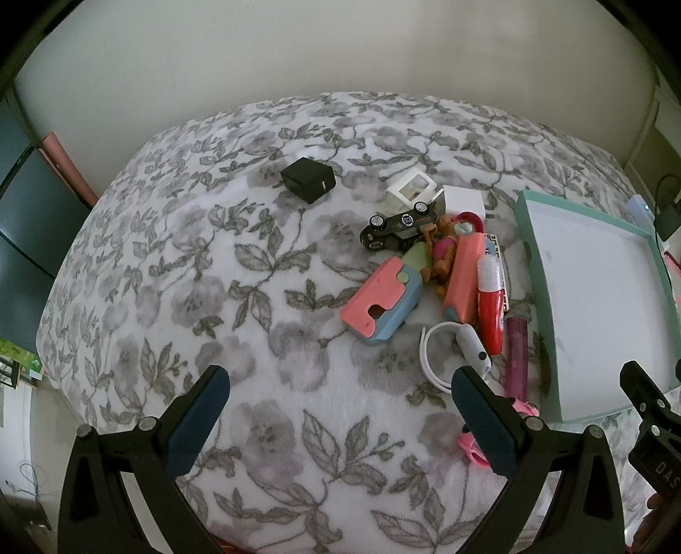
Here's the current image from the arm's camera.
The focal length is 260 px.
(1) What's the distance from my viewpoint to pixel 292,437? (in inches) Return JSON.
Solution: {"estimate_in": 7.0}
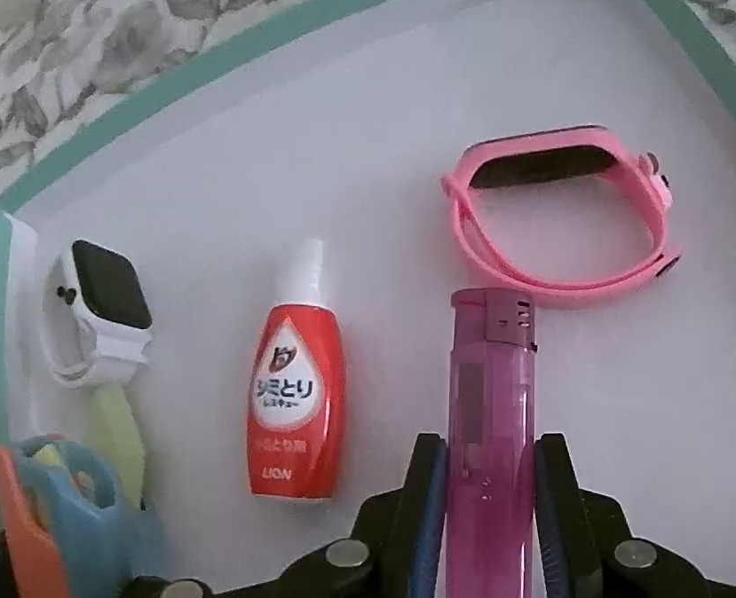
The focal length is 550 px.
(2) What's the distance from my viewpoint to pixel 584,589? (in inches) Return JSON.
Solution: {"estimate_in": 2.7}
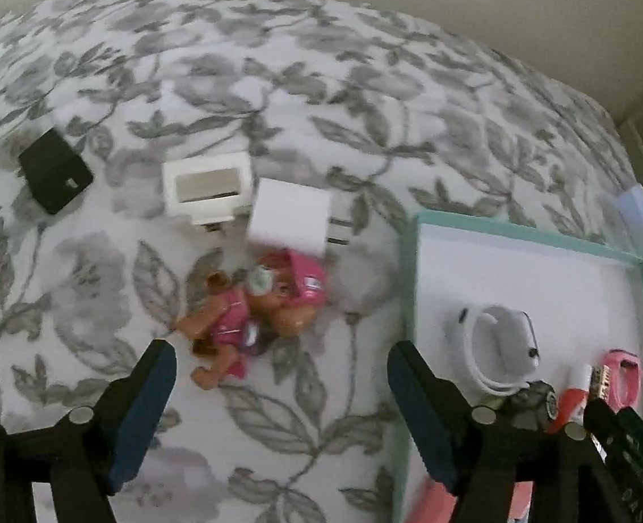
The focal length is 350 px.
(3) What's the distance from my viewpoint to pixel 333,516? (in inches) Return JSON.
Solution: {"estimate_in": 6.1}
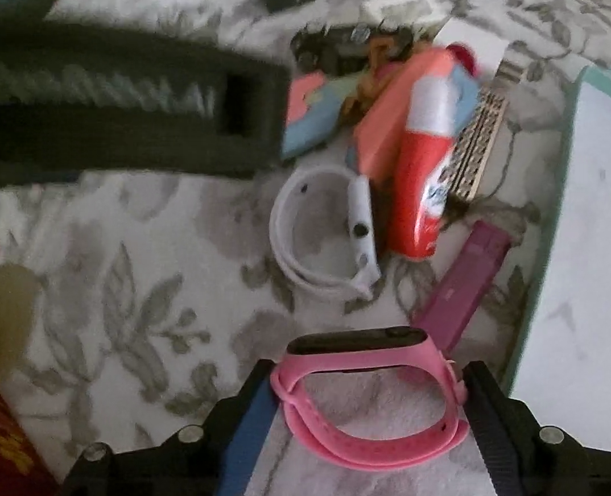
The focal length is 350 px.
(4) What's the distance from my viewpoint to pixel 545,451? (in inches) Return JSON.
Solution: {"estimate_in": 2.2}
